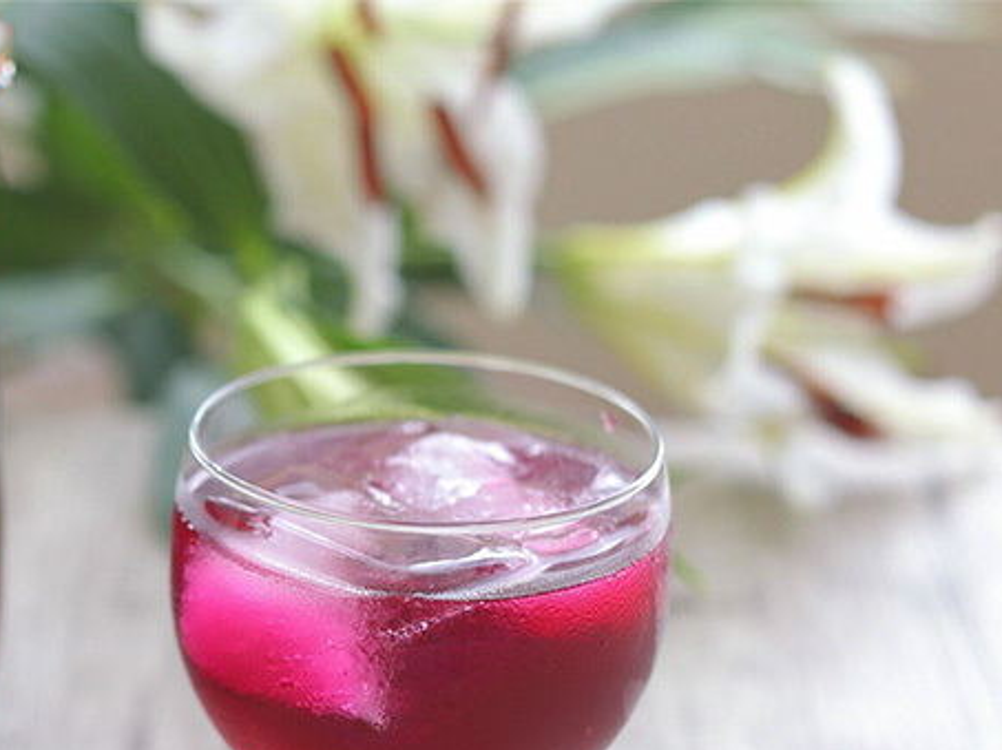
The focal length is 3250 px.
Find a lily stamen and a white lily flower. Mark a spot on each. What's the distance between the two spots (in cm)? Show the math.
Lily stamen: at (361, 125), depth ≈ 83.8 cm
White lily flower: at (804, 306), depth ≈ 86.5 cm
Offset in the image plane ≈ 12.8 cm
Depth offset = 86.5 - 83.8 = 2.7 cm
Total distance = √(offset in the image plane² + depth offset²) = √(12.8² + 2.7²) = 13.1 cm
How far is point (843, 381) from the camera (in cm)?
87.0
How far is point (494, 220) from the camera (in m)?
0.846
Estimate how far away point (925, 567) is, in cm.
84.9
